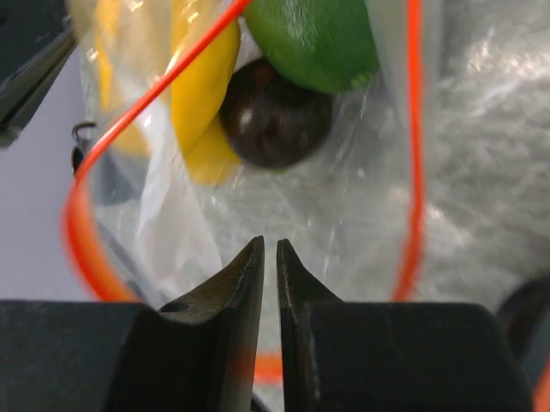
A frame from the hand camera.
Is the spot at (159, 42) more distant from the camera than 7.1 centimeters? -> Yes
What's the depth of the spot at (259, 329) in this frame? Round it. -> 31 centimeters.
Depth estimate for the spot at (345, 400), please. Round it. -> Estimated at 3 centimeters.
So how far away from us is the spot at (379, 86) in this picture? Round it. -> The camera is 18 centimeters from the spot at (379, 86).
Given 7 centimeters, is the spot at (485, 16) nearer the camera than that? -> No
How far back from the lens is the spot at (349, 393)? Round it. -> Around 3 centimeters.
